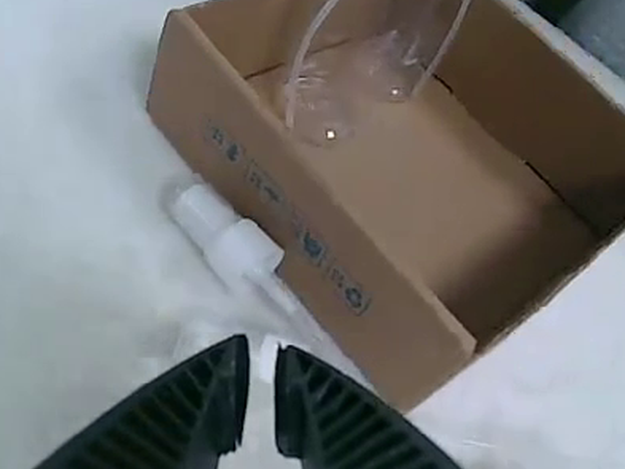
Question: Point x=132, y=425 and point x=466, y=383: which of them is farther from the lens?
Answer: point x=466, y=383

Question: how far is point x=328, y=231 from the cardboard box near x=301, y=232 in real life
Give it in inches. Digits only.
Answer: 0.5

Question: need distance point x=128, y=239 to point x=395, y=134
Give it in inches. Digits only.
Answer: 5.4

